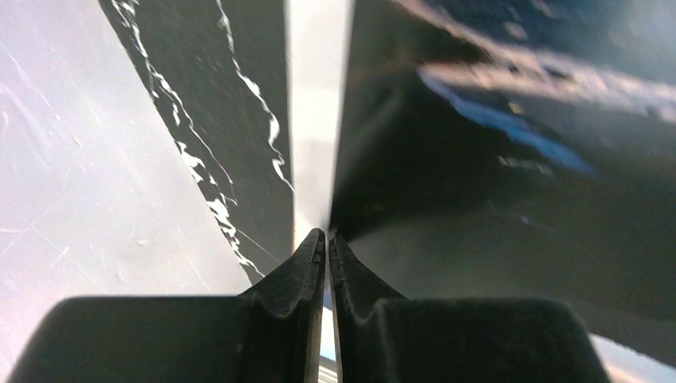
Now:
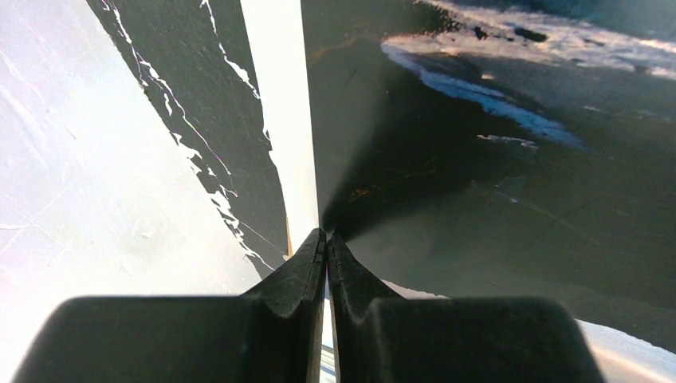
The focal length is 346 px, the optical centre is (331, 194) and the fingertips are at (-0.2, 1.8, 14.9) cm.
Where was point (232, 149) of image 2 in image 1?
[237, 158]
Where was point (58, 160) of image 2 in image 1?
[61, 166]
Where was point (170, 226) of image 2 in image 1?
[166, 233]
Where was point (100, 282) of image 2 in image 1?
[95, 288]
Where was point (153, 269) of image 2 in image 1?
[147, 276]
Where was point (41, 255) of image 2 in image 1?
[39, 260]
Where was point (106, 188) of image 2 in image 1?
[105, 195]
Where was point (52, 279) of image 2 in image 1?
[48, 284]
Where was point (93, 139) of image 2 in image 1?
[96, 146]
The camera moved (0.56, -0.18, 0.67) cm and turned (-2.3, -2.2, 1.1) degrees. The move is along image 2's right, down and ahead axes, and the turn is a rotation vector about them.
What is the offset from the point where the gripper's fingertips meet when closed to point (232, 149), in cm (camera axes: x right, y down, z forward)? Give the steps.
Same point in image 1: (237, 158)
Lens distortion: small
With the camera's turn undone = (237, 158) rotated by (2.3, 2.2, -1.1) degrees = (250, 146)
Disparity in x = 250 - 232 = 18 px
Pixels from centre = 250 - 331 = -81 px
Depth = (focal length · move right - pixels from centre · move ahead) / disparity = (346 · 0.56 - (-81) · 0.67) / 18 = (193.76 - (-54.27)) / 18 = 248.03 / 18 = 13.8 cm
Right of the camera = (x - centre x) · depth / focal length = (232 - 331) · 13.8 / 346 = -3.9 cm
Down from the camera = (y - centre y) · depth / focal length = (149 - 194) · 13.8 / 346 = -1.8 cm
Offset = (right, down, depth) - fingertips = (-3.9, -1.8, 13.8) - (-0.2, 1.8, 14.9) = (-3.7, -3.6, -1.1) cm
Would the fingertips close on that exact spot? no
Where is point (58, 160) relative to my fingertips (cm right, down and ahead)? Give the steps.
Same point in image 1: (61, 166)
Lens distortion: small
With the camera's turn undone = (61, 166) rotated by (2.3, 2.2, -1.1) degrees = (80, 158)
Disparity in x = 80 - 58 = 22 px
Pixels from centre = 80 - 331 = -251 px
Depth = (focal length · move right - pixels from centre · move ahead) / disparity = (346 · 0.56 - (-251) · 0.67) / 22 = (193.76 - (-168.17)) / 22 = 361.93 / 22 = 16.5 cm
Right of the camera ≈ -13.3 cm
Down from the camera ≈ -1.7 cm
Offset = (right, down, depth) - fingertips = (-13.3, -1.7, 16.5) - (-0.2, 1.8, 14.9) = (-13.1, -3.5, 1.6) cm
Would the fingertips close on that exact spot? no
